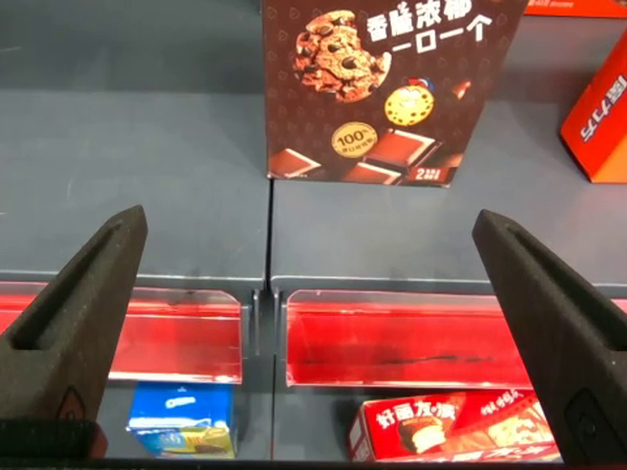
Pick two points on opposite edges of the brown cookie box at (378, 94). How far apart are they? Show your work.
True size ~ 9.3 cm
Edges: (265, 94), (489, 94)
Size in the image = 489 - 265 = 224 px
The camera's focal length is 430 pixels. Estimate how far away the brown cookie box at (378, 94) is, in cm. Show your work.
Depth = focal length * true size / size in the image = 430 * 9.3 / 224 = 17.9 cm
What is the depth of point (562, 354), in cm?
8.5
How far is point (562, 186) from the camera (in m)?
0.220
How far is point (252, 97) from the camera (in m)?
0.263
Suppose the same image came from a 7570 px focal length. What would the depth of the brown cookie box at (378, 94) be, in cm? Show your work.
Depth = focal length * true size / size in the image = 7570 * 9.3 / 224 = 314.3 cm
